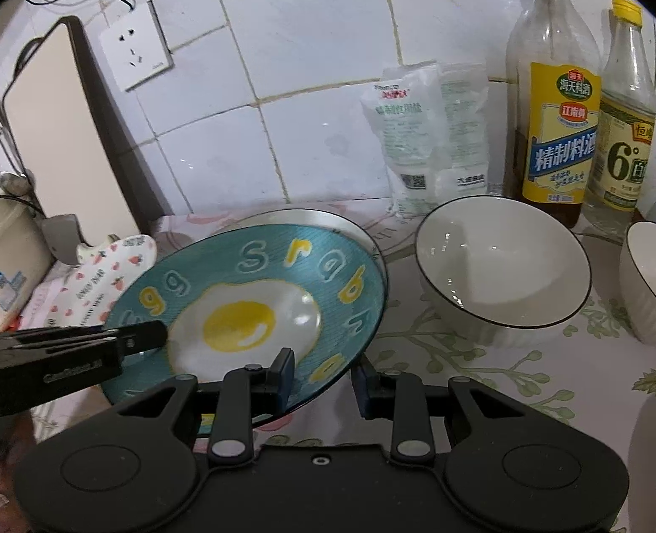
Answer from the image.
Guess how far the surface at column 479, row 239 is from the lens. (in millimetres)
It's 218 millimetres away.
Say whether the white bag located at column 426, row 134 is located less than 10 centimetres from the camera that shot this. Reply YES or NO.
NO
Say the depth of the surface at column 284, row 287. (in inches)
The camera is 9 inches from the surface at column 284, row 287.
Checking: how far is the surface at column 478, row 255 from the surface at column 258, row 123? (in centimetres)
The distance is about 26 centimetres.
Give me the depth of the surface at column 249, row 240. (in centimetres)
The surface at column 249, row 240 sits about 25 centimetres away.
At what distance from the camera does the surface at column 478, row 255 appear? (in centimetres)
22 centimetres from the camera.
